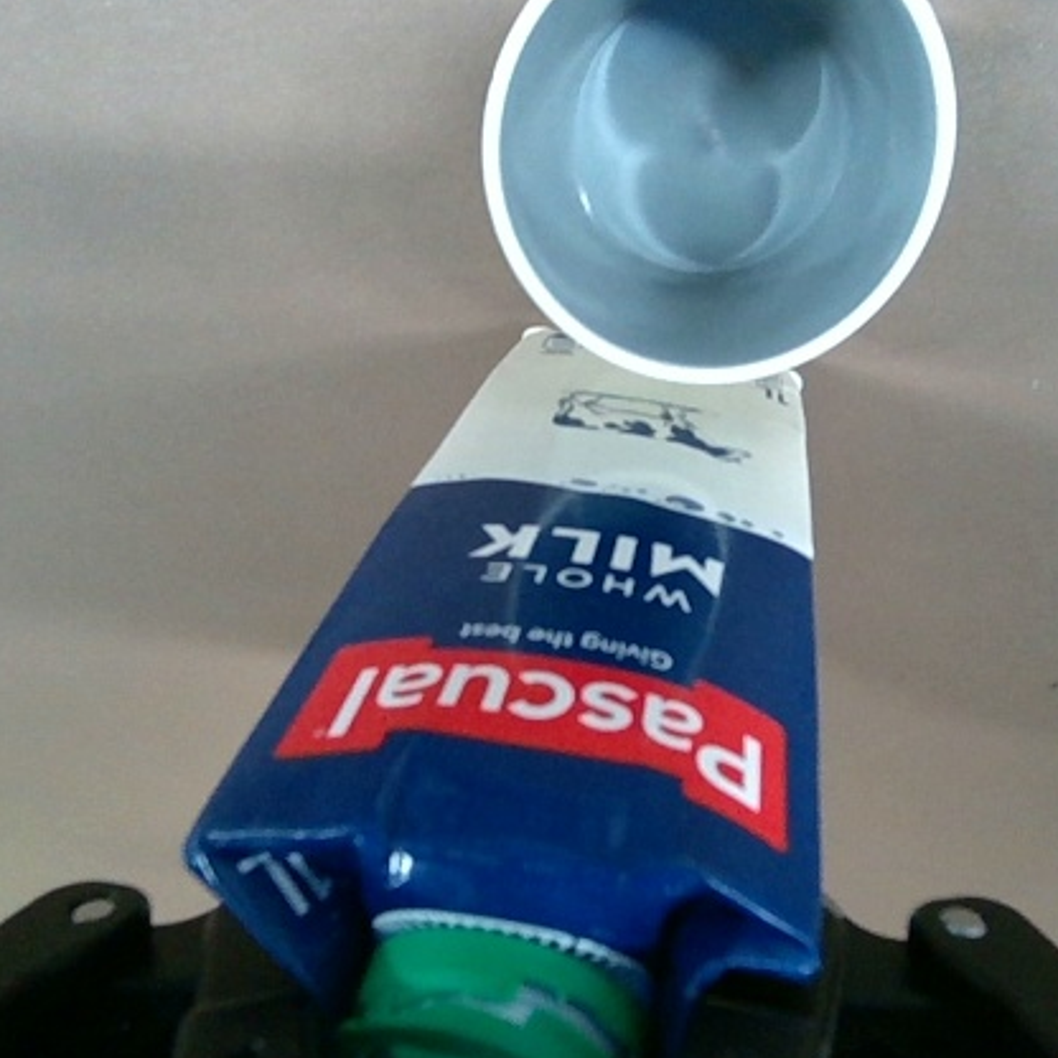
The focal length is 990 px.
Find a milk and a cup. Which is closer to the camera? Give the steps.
Milk: pixel (583, 682), depth ≈ 10.8 cm
Cup: pixel (718, 125), depth ≈ 24.6 cm
Depths: 10.8 < 24.6
Answer: milk
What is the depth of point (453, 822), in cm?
9.1
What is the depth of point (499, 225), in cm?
16.9
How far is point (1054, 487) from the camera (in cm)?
28.0
